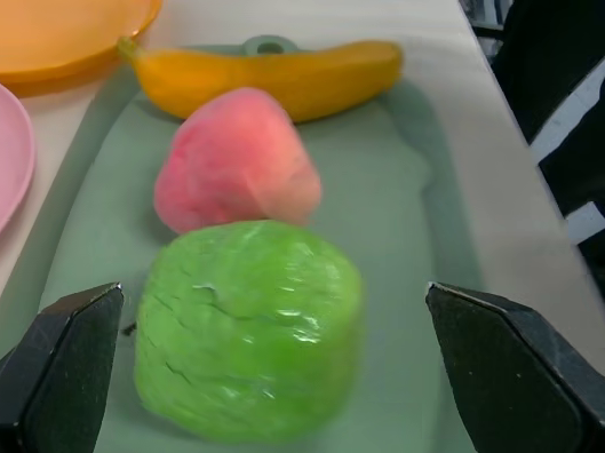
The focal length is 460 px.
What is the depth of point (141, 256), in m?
0.20
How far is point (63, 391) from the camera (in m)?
0.07
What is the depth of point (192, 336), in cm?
12.4
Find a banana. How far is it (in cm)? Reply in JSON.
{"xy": [316, 85], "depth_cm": 24.5}
